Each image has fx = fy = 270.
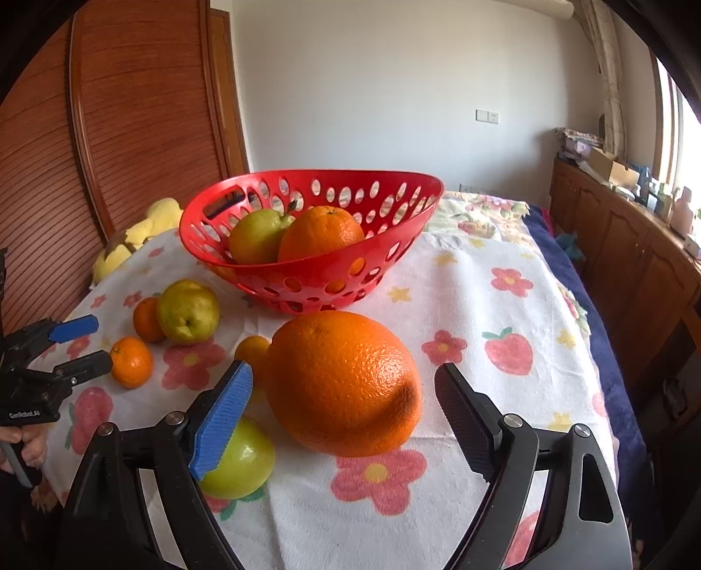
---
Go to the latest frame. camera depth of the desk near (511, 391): 6.3 inches.
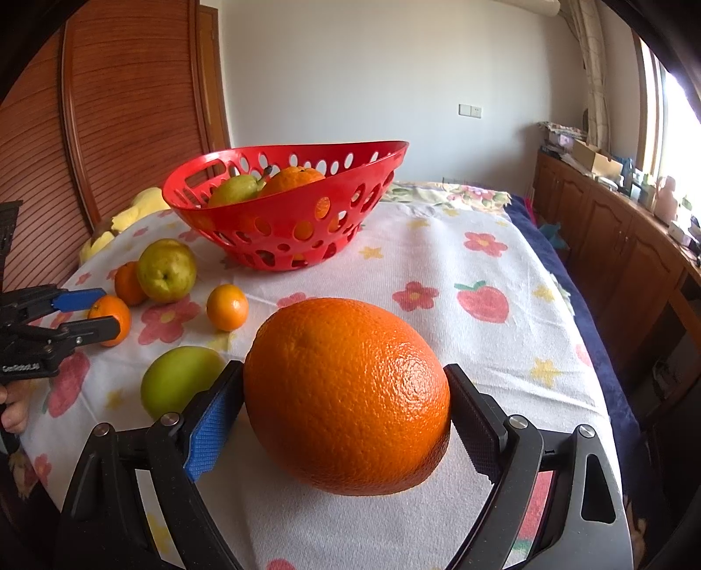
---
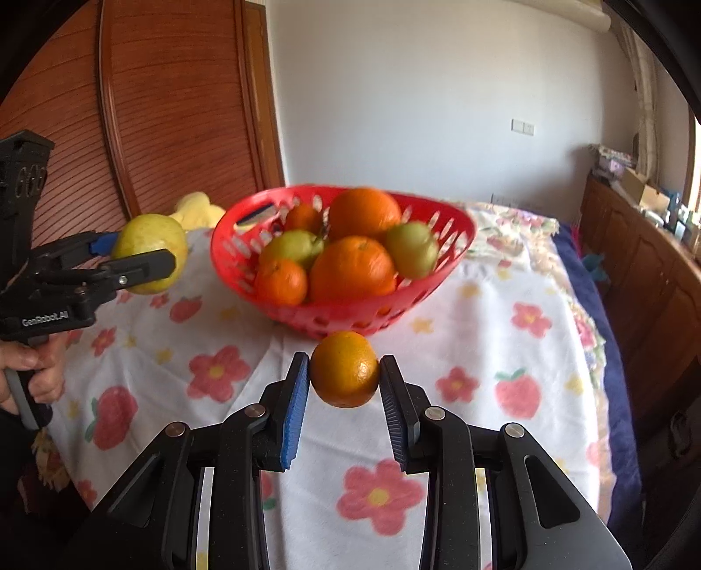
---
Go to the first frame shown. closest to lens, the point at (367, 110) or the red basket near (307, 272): The red basket near (307, 272).
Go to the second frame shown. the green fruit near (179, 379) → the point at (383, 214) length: 11.8 inches.
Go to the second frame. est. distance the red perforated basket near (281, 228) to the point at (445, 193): 45.5 inches.
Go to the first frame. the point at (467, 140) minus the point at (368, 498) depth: 57.2 inches.
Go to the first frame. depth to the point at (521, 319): 8.4 inches.
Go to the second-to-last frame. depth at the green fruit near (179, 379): 4.1 inches.
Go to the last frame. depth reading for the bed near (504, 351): 8.7 inches.
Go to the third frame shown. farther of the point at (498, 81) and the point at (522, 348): The point at (498, 81).
